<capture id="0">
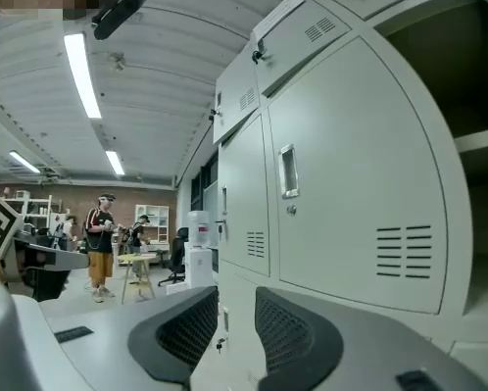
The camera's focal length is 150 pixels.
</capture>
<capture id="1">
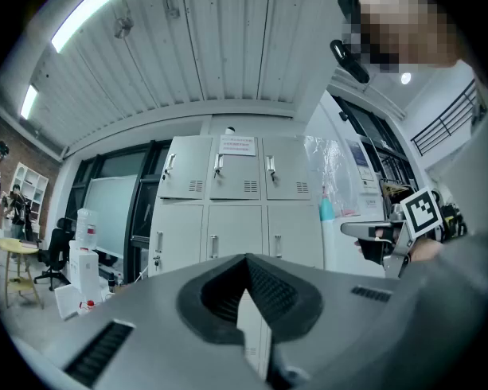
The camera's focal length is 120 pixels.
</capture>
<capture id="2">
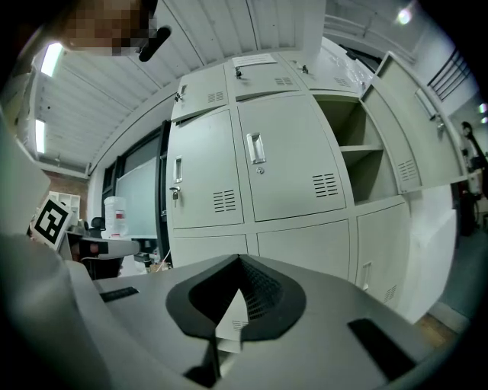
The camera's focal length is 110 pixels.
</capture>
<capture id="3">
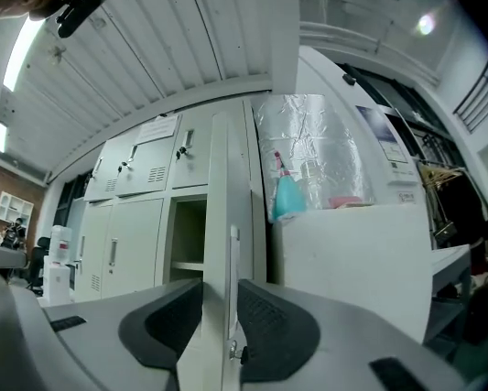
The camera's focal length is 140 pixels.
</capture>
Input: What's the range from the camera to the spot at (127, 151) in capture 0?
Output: About 2737 millimeters from the camera.
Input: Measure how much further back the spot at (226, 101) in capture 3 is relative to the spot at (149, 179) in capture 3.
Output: Something like 142 millimeters.
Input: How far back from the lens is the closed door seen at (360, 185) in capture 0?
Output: That's 169 millimeters.
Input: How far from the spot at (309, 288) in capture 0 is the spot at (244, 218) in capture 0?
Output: Approximately 239 millimeters.
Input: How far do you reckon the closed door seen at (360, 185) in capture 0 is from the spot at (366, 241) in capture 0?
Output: Approximately 73 millimeters.
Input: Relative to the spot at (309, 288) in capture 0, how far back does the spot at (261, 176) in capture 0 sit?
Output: Around 150 millimeters deeper.
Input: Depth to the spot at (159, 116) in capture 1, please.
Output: I'd estimate 1320 millimeters.
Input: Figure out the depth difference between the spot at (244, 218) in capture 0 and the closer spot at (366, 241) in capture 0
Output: The gap is 248 millimeters.
